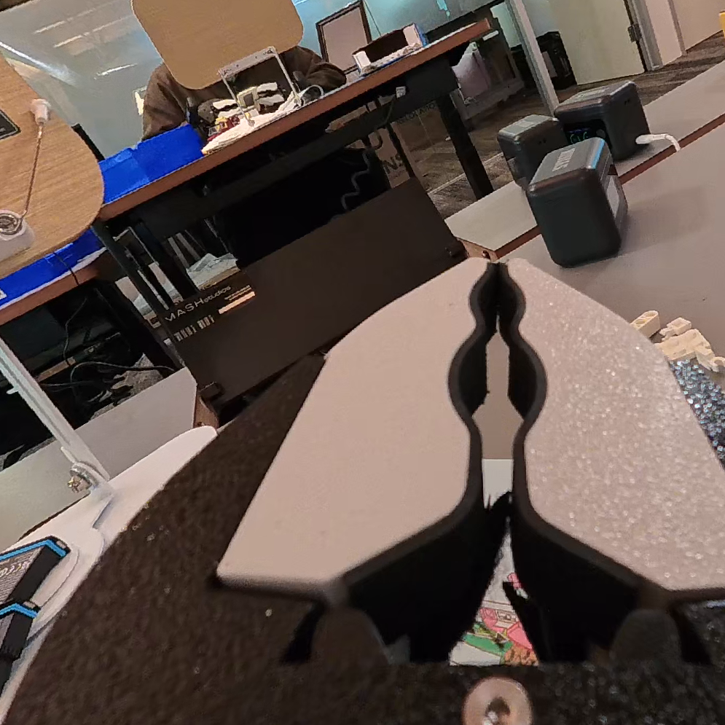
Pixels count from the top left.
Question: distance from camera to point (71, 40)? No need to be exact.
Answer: That's 335 centimetres.

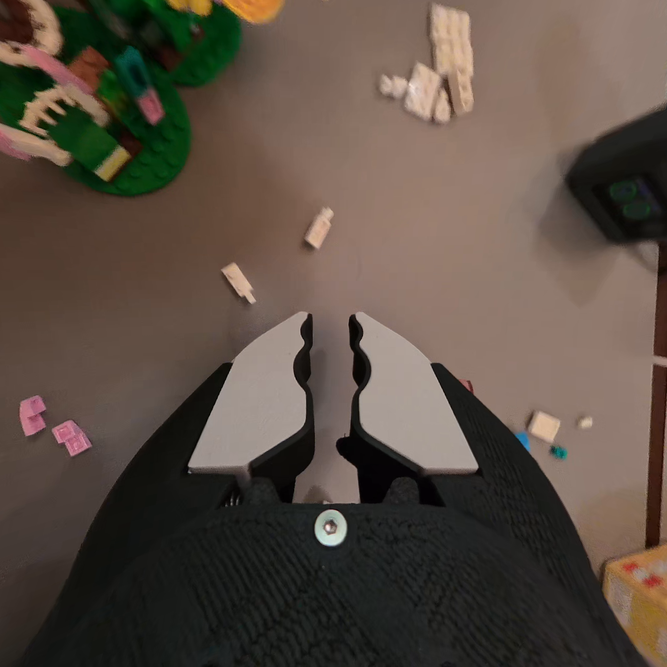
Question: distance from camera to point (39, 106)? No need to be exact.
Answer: That's 11 centimetres.

